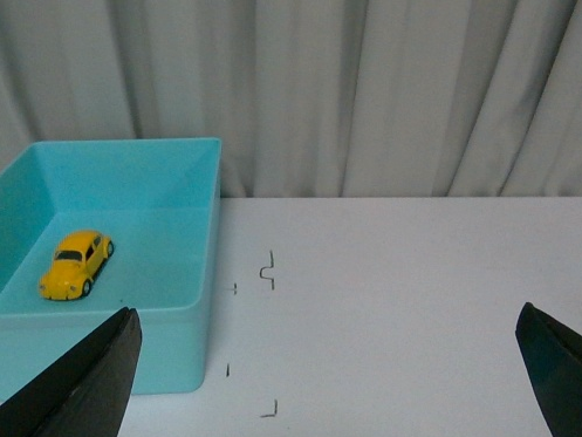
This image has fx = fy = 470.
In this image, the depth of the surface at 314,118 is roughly 57.3 cm.
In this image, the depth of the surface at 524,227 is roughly 64.6 cm.
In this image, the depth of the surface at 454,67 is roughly 55.0 cm.
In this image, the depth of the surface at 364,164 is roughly 60.8 cm.
